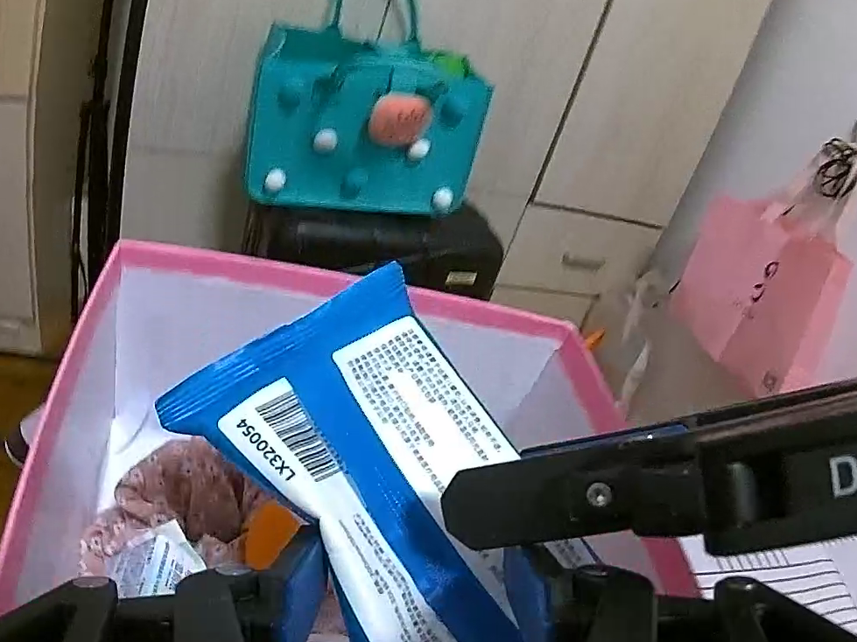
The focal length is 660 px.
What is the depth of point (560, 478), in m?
0.11
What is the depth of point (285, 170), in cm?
75.3
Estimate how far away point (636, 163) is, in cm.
110.5
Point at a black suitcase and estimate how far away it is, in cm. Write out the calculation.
Pixel: (453, 252)
Endpoints: (250, 208), (502, 256)
Apparent size = sqrt((502 - 250)^2 + (256 - 208)^2) = 257 px
True size: about 35.4 cm
Distance from the camera = focal length * true size / apparent size = 660 * 35.4 / 257 = 90.9 cm
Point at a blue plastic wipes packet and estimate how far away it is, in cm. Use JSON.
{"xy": [347, 410], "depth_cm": 16.0}
